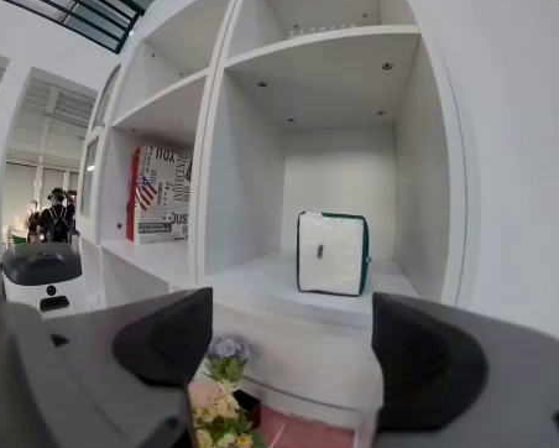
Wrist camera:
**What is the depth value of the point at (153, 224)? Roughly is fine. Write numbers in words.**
Eighteen inches

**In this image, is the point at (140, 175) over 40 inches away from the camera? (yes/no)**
No

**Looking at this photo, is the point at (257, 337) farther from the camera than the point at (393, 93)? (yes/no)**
Yes

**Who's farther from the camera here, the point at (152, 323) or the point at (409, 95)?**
The point at (409, 95)

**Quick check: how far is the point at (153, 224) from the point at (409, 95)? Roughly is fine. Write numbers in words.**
Twenty-five inches

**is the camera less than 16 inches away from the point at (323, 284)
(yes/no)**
Yes

